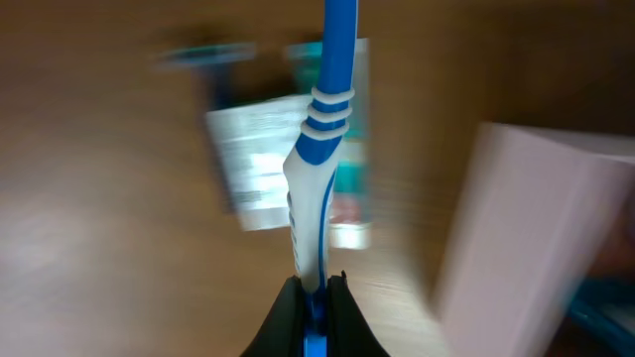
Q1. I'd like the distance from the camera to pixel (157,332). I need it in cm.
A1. Around 28.2 cm.

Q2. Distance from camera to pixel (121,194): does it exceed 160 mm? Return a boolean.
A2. true

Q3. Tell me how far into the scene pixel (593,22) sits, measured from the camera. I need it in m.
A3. I'd say 0.219 m.

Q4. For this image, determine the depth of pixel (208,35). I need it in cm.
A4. Roughly 20.5 cm from the viewpoint.

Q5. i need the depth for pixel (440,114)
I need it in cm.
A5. Estimated at 23.4 cm.

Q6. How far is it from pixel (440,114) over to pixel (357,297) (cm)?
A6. Estimated: 16.8 cm.

